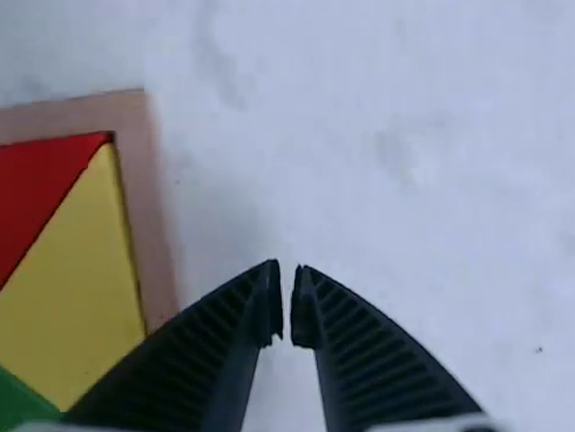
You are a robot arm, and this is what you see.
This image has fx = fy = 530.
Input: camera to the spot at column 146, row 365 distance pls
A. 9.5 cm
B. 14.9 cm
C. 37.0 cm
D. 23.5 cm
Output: A. 9.5 cm
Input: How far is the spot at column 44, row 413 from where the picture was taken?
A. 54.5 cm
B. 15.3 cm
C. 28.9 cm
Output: B. 15.3 cm
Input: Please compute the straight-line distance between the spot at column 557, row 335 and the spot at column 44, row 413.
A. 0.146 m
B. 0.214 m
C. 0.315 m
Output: A. 0.146 m
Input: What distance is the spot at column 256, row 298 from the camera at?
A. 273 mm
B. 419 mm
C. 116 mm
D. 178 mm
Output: C. 116 mm
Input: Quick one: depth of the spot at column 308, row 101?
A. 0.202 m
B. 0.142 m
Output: B. 0.142 m
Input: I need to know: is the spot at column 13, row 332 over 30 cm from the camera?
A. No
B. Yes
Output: A. No
